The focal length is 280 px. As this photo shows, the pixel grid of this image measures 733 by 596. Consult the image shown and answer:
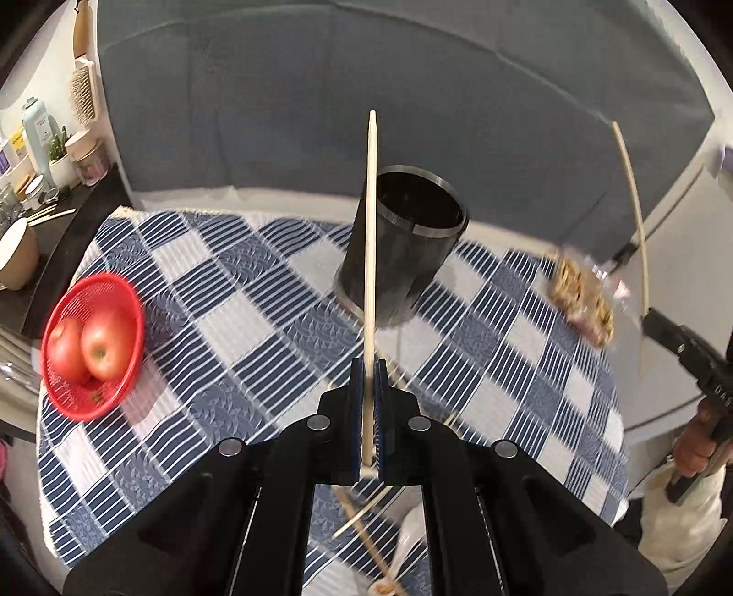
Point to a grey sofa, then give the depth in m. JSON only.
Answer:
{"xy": [367, 92], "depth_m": 0.296}

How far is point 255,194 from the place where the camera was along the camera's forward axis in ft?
1.432

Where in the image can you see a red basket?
(92, 349)

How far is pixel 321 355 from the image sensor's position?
31.4cm

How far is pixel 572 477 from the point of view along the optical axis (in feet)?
0.915

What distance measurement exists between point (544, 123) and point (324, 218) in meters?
0.389

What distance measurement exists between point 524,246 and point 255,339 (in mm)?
533

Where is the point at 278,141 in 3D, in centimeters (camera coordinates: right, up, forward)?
(-12.8, 23.0, 35.5)

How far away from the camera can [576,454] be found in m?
0.302

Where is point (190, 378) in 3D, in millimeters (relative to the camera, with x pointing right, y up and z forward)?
(-196, -89, 261)

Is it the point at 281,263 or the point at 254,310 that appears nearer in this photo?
the point at 254,310

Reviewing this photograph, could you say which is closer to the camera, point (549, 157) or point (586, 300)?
point (549, 157)

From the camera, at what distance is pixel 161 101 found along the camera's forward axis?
0.255 m

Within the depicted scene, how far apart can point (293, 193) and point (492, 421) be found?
45.8 cm

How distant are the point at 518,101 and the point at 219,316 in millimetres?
496

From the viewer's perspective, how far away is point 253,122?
32.2 centimetres

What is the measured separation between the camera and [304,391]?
28.8 cm

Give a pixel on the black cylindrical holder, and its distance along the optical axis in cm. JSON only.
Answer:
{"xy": [403, 248], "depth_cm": 24.0}

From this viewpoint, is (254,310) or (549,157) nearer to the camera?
(254,310)

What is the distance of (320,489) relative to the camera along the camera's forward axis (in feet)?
0.773

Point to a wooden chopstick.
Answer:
[370, 257]
